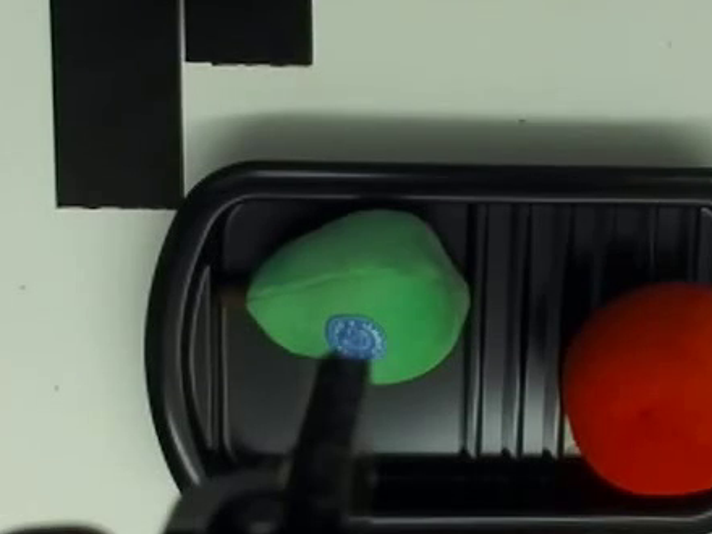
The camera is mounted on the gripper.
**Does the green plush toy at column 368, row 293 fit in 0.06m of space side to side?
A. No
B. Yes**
A

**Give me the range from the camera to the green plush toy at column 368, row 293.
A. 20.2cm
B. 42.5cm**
B

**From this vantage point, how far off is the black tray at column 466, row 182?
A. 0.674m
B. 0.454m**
B

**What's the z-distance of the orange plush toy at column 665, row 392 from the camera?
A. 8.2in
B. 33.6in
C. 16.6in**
C

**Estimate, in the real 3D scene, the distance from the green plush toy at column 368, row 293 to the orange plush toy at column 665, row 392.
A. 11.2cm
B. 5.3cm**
A

